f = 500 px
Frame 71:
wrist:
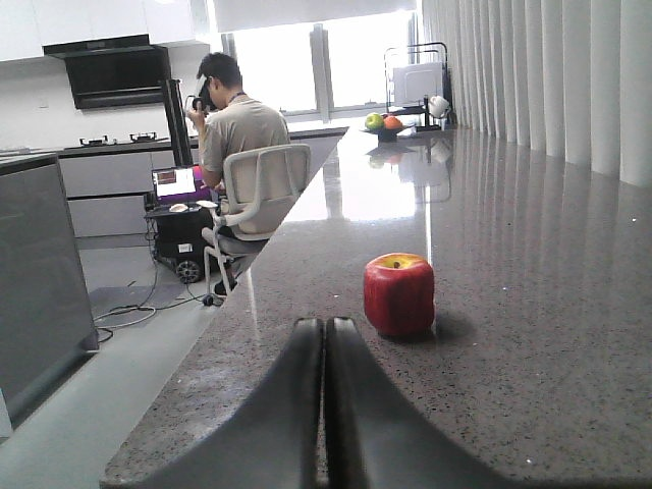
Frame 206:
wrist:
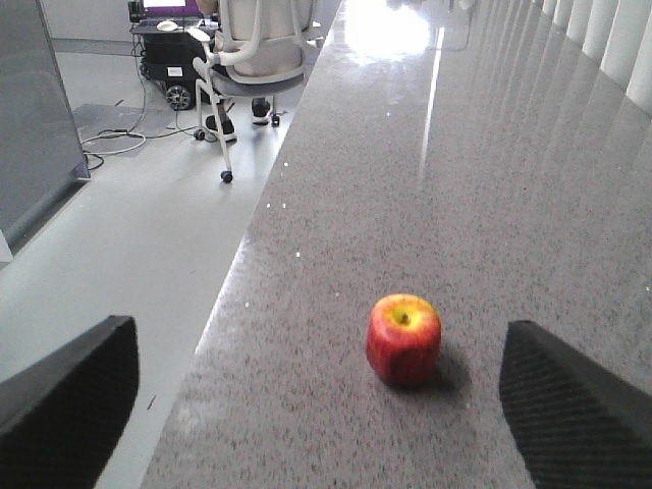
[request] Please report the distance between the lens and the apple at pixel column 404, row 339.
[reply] 16.3 inches
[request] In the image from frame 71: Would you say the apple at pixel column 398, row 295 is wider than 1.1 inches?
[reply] yes
